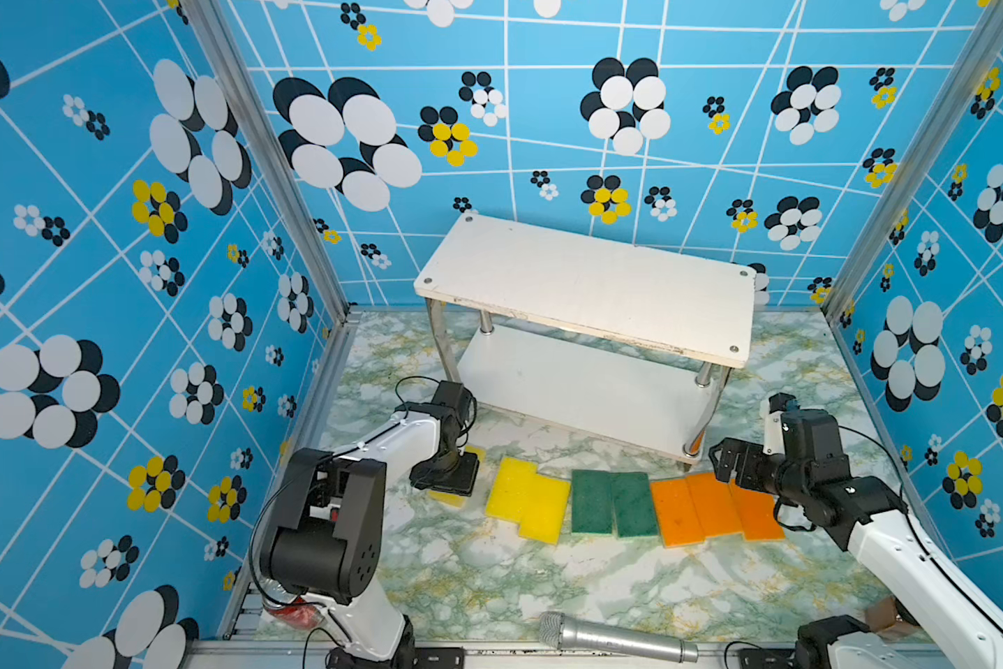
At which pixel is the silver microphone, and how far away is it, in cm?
(558, 630), 75.4 cm
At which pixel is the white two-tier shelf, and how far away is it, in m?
(635, 359), 1.059 m
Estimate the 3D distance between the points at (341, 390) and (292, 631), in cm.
46.5
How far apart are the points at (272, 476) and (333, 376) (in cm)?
23.8
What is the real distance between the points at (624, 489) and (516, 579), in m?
0.240
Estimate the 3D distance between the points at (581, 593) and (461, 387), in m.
0.385
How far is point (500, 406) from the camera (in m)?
0.971
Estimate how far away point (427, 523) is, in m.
0.909
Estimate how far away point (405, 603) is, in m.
0.822
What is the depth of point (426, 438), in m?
0.660
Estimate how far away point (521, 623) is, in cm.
80.4
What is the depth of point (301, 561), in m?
0.471
